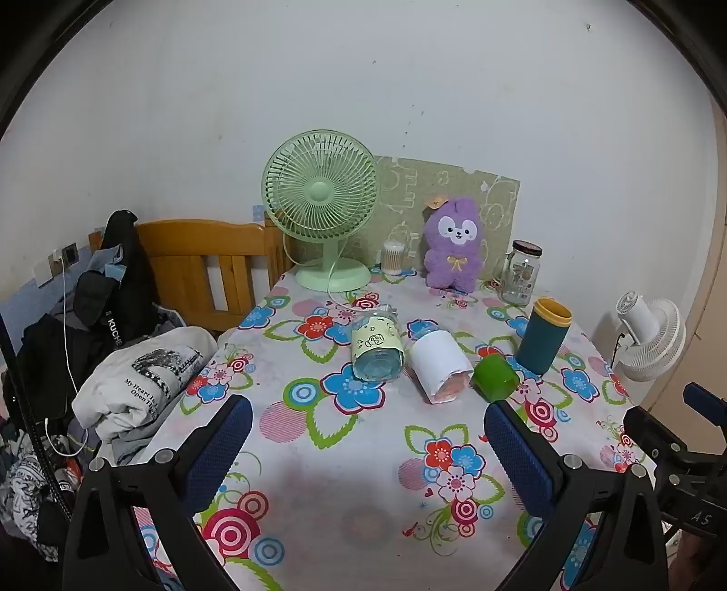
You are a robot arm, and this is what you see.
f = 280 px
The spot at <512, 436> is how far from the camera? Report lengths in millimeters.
around 83 mm

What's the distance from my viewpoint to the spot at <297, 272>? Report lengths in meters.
around 0.636 m

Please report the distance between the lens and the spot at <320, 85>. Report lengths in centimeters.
around 49.6 cm

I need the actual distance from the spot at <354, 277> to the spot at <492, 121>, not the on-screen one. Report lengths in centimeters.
around 51.7 cm

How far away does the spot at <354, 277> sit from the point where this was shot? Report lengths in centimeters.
around 60.7 cm

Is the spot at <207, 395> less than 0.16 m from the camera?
no

